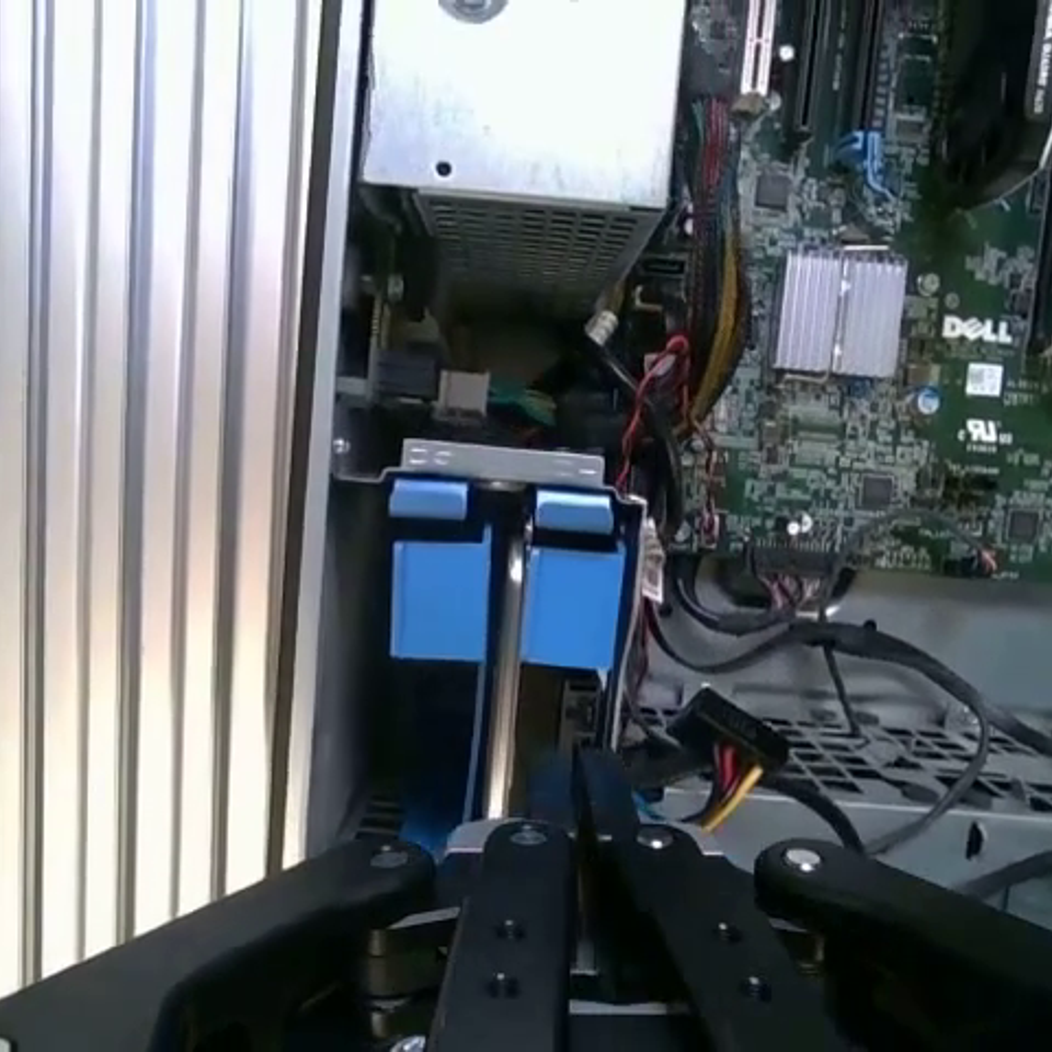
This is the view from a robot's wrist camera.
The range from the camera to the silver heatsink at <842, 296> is 12.4 inches.
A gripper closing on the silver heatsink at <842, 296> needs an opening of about 1.7 inches.
